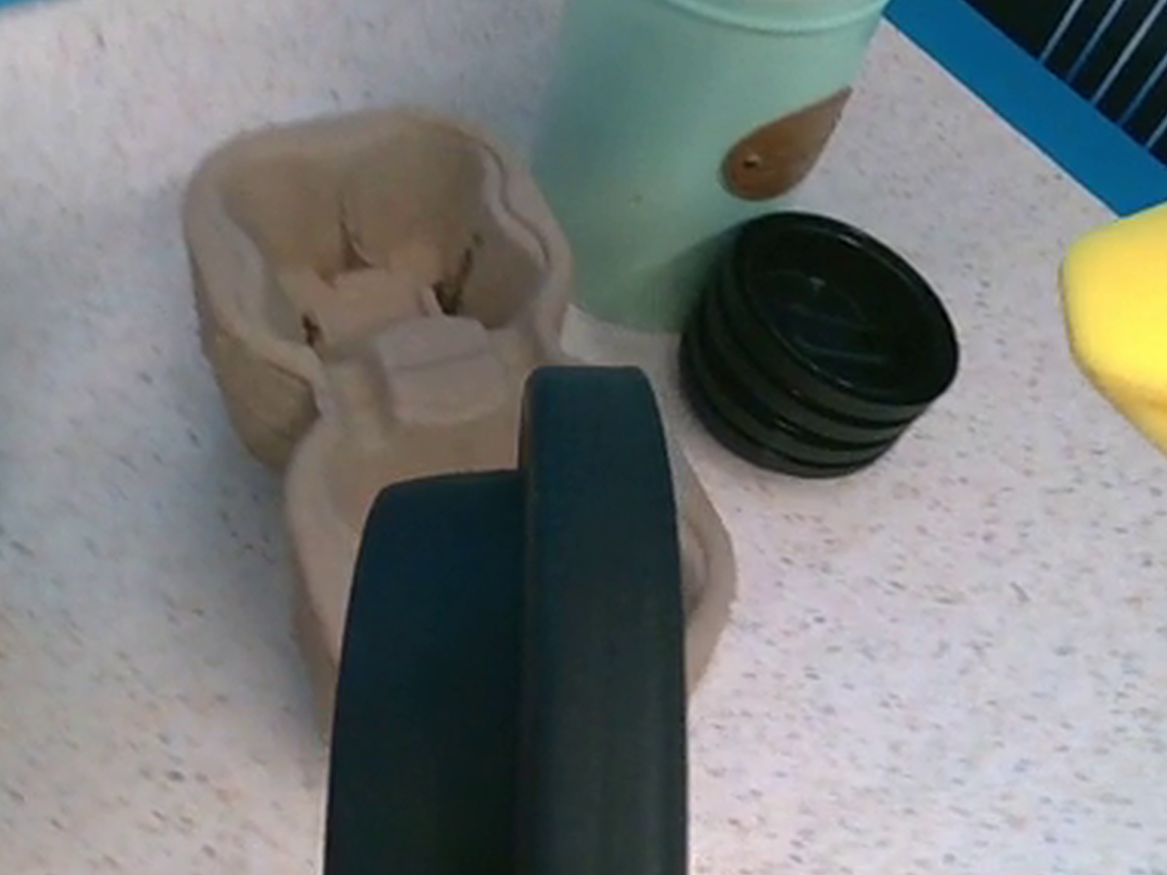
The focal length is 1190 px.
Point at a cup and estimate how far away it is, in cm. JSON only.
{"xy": [711, 59], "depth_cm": 36.9}
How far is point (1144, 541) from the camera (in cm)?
44.9
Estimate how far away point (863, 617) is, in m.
0.414
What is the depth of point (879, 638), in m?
0.411
